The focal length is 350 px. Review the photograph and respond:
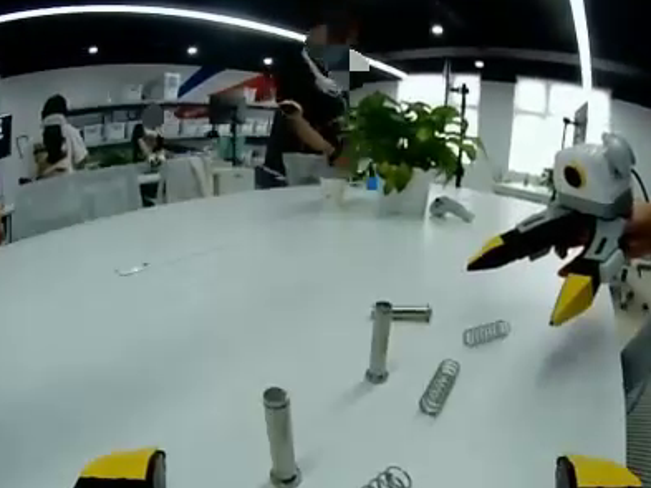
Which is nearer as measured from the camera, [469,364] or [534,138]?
[469,364]

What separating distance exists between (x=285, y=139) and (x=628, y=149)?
4.811 feet

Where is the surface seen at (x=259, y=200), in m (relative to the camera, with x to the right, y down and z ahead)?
(-0.212, -0.140, 1.102)

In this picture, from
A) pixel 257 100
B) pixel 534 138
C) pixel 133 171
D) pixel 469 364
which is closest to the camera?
pixel 469 364

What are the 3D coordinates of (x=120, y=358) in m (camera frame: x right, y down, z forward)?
(-0.179, 0.089, 0.251)

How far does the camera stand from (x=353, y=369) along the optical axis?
0.824 feet

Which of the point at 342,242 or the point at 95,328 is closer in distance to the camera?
the point at 95,328

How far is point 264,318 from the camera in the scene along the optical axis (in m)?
0.329

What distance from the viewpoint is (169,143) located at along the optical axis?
167.51 inches

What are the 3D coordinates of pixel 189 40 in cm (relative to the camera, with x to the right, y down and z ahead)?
(-194.3, -286.8, 401.4)

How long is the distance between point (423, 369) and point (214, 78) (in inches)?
205.99

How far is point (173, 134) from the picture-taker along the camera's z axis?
425.3cm

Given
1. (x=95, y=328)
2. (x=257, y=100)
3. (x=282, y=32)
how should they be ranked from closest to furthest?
1. (x=95, y=328)
2. (x=282, y=32)
3. (x=257, y=100)

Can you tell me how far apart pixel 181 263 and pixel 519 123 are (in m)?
5.066

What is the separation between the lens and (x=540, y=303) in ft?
1.218

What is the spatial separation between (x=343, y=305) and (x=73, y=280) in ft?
1.318

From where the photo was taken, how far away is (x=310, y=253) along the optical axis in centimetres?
54.4

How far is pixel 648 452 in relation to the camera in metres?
0.135

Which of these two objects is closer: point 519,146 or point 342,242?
point 342,242

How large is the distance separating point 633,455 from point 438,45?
5.174 metres

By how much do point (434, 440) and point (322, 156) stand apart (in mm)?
1385

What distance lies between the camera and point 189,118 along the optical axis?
437.0 cm

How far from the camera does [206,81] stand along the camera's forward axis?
4454mm
